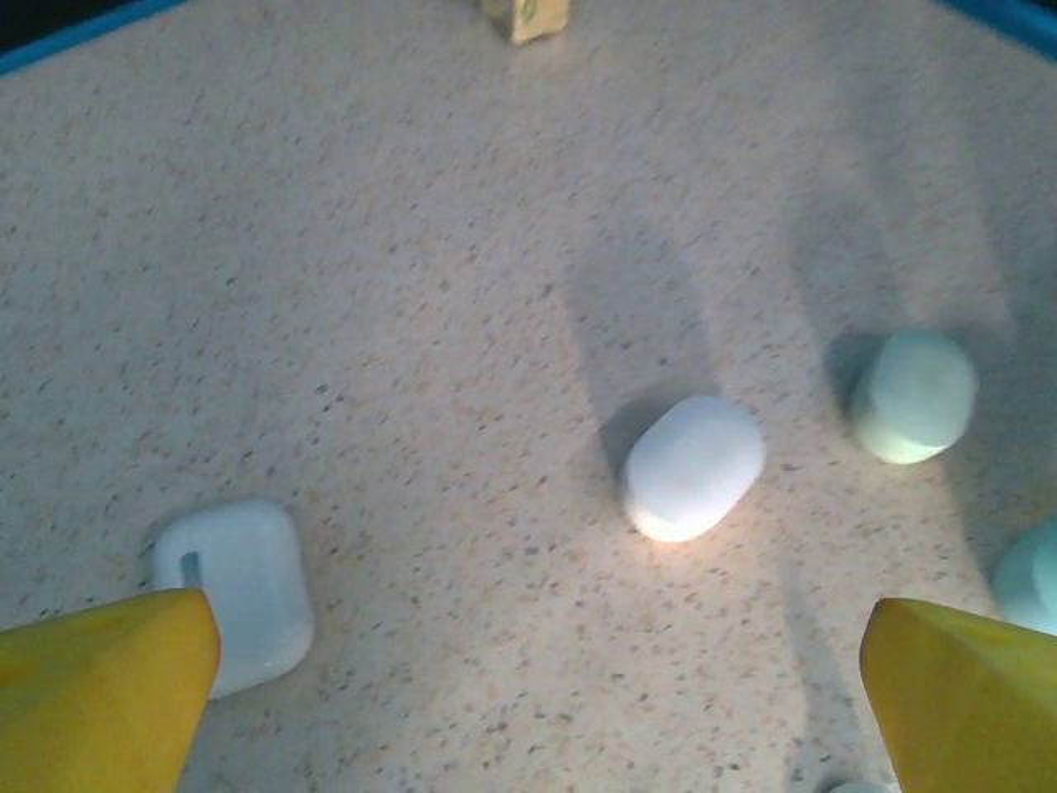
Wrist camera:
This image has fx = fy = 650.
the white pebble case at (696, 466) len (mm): 61
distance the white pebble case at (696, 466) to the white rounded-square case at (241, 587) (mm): 156
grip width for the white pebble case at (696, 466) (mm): 40
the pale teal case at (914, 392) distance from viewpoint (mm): 255
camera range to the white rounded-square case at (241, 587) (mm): 201
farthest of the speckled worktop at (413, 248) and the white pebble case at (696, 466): speckled worktop
